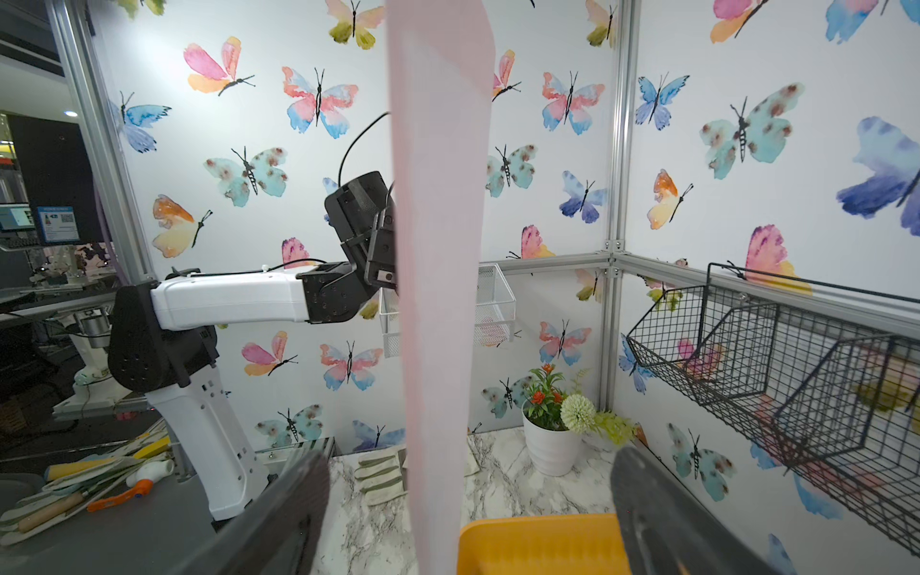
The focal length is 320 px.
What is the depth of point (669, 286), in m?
0.64
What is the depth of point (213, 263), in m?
0.67
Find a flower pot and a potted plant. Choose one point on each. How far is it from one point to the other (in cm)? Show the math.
Flower pot: at (551, 446), depth ≈ 63.3 cm
Potted plant: at (560, 416), depth ≈ 63.8 cm
Difference across the image ≈ 5.7 cm
Depth difference = 63.8 − 63.3 = 0.5 cm
Straight-line distance = √(difference across the image² + depth difference²) = √(5.7² + 0.5²) = 5.7 cm
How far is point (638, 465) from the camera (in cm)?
8.4
